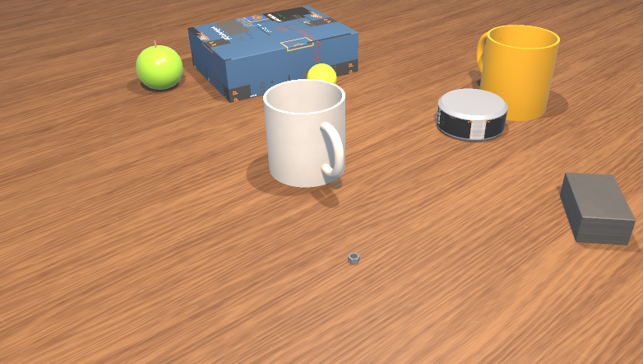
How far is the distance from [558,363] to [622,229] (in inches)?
6.69

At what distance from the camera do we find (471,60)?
0.94 m

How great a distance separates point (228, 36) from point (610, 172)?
0.55 m

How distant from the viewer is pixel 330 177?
625 mm

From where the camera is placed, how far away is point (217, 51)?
2.708 ft

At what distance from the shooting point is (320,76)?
818 millimetres

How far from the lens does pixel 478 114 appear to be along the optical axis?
70.7cm

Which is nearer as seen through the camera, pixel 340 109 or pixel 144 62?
pixel 340 109

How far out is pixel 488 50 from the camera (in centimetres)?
75.2

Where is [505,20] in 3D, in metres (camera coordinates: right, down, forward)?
(0.341, -0.300, 1.101)

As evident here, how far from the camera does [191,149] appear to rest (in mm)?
724

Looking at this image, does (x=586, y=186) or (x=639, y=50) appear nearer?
(x=586, y=186)

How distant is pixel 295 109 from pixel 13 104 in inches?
17.10

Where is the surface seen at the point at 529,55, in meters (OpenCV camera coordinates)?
(0.253, -0.153, 0.718)

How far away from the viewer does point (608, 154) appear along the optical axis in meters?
0.69

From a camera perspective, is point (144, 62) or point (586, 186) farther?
point (144, 62)

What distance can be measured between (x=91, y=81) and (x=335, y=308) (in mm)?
602

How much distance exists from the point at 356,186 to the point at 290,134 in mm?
94

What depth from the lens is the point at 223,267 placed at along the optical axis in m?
0.54

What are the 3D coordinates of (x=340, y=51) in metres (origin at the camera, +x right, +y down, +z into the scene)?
(0.027, -0.193, 0.879)

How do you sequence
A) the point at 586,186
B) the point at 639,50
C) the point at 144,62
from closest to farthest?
the point at 586,186 → the point at 144,62 → the point at 639,50

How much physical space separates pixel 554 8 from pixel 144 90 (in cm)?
79.2

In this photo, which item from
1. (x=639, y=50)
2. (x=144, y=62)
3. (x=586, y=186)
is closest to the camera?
(x=586, y=186)
